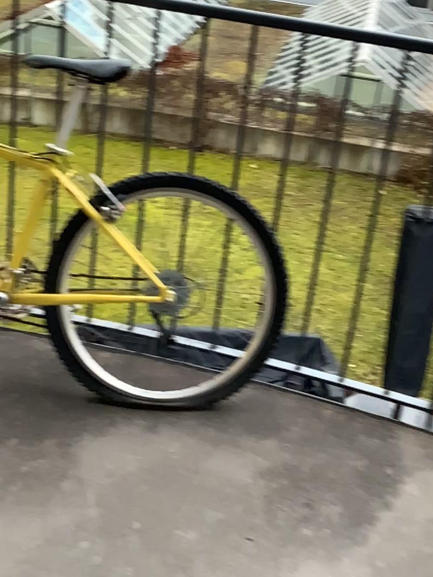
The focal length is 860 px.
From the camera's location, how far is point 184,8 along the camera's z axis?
2.10m

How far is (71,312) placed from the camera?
7.47 feet

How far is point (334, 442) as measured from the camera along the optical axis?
2.27 m

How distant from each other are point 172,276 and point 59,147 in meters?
0.45

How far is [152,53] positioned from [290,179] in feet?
1.57

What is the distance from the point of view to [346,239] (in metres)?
2.28

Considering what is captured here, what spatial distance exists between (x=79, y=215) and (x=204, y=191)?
0.33m

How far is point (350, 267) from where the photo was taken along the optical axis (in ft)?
7.57

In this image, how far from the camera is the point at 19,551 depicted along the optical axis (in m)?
1.84

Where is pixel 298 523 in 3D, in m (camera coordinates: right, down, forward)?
(0.18, 0.53, 2.01)

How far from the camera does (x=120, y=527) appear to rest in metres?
1.93

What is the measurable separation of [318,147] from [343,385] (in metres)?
0.67

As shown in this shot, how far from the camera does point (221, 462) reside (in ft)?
7.10

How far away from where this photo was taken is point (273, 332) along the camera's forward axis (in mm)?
2357

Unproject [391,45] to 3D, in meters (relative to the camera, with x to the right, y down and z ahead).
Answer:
(0.42, -0.58, 2.02)

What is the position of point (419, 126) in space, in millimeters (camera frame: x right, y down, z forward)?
(499, -396, 2076)
